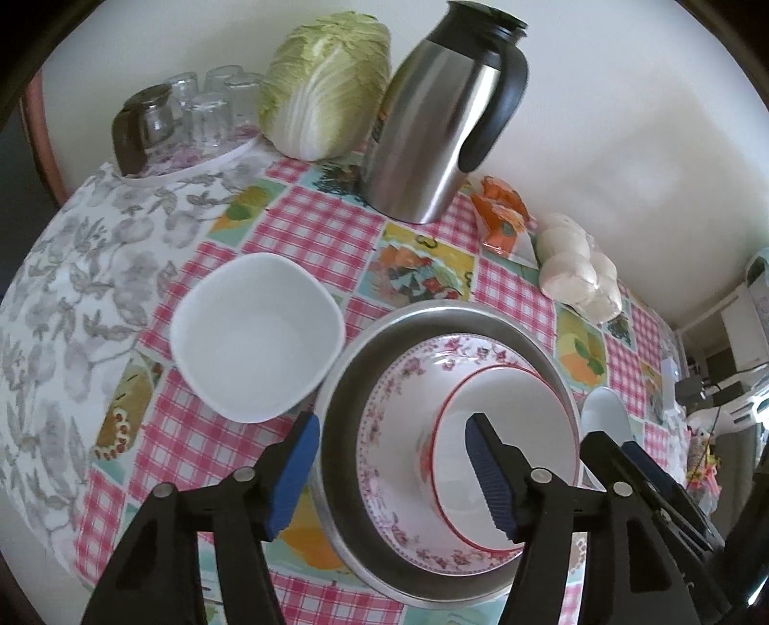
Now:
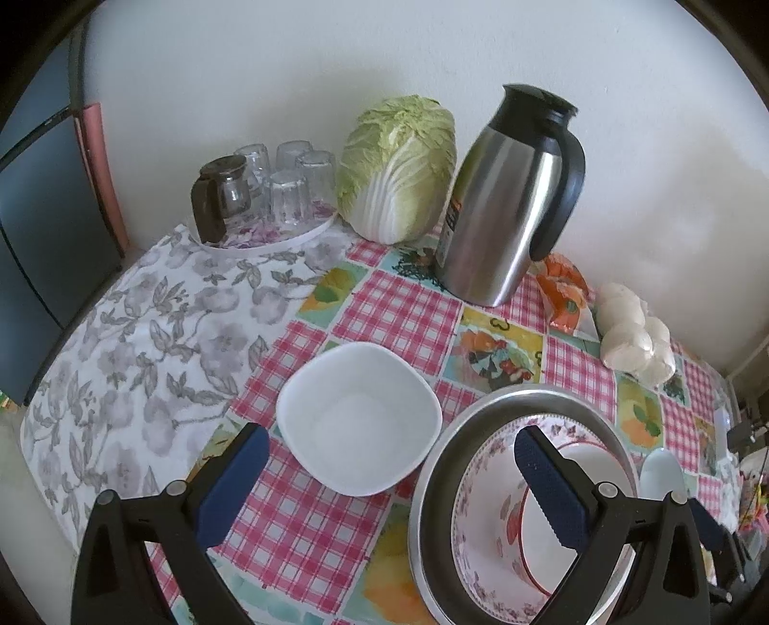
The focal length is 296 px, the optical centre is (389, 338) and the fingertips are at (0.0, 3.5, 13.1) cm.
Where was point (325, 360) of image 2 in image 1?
[221, 274]
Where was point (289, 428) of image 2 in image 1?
[181, 350]
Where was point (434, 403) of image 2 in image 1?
[337, 316]
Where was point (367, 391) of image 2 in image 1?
[267, 306]
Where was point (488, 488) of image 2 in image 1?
[402, 416]
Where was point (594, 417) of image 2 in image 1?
[530, 345]
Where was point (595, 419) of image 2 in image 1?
[530, 347]
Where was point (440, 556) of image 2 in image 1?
[348, 494]
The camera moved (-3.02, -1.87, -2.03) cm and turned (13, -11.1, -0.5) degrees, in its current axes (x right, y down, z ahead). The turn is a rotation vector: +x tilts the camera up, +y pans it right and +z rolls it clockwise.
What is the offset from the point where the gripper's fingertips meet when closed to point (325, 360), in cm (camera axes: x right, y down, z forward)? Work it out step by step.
Same point in image 1: (221, 274)
Lens distortion: too large to triangulate
Depth by eye ≈ 22.6 cm
Right of the camera = (x − centre x) × depth / focal length = (325 − 389) × 22.6 / 296 = -4.9 cm
Down from the camera = (y − centre y) × depth / focal length = (360 − 338) × 22.6 / 296 = 1.7 cm
From the fingertips = (right, down, depth) − fingertips = (-4.9, 1.7, 22.6) − (0.0, 3.5, 13.1) = (-4.9, -1.8, 9.5) cm
If I closed now, would that point be between the fingertips? no
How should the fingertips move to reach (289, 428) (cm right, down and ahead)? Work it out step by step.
Same point in image 1: (181, 350)
Lens distortion: too large to triangulate
Depth by eye ≈ 19.0 cm
Right of the camera ≈ -6.9 cm
Down from the camera ≈ 6.2 cm
From the fingertips = (right, down, depth) − fingertips = (-6.9, 6.2, 19.0) − (0.0, 3.5, 13.1) = (-6.9, 2.7, 5.9) cm
If I closed now, would that point be between the fingertips? no
